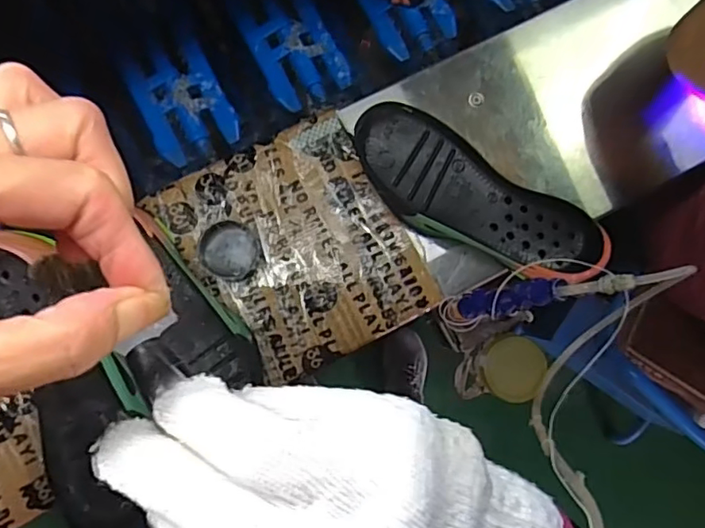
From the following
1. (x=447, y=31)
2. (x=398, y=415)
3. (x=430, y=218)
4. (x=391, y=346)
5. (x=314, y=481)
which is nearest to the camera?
(x=314, y=481)

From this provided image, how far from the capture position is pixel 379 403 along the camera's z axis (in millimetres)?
196

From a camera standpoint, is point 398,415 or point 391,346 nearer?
point 398,415

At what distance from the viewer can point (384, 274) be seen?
0.61m

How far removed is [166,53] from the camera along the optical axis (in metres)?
0.65

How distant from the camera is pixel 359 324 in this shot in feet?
1.97

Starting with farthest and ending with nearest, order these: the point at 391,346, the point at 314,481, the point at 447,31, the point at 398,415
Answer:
the point at 391,346 > the point at 447,31 > the point at 398,415 > the point at 314,481

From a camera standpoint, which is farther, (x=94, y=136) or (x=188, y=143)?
(x=188, y=143)

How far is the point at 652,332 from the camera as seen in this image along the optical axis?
2.915 feet

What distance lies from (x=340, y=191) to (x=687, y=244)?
49.8 centimetres

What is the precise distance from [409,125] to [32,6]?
1.558 ft

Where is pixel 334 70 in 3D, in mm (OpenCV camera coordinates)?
(-20, -225, 663)

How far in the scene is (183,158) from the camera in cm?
64.7

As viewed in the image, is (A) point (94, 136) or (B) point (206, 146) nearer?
(A) point (94, 136)

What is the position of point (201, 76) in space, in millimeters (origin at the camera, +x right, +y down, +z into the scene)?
(-170, -212, 655)

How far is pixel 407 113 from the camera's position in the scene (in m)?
0.60

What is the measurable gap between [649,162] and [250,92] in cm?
54.9

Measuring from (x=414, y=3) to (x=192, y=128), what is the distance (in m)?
0.29

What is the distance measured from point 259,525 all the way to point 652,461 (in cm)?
134.5

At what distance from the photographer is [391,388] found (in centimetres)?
125.6

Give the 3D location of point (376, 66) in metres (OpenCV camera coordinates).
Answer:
(0.037, -0.300, 0.864)

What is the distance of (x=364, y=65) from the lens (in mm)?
868

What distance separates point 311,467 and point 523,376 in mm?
510
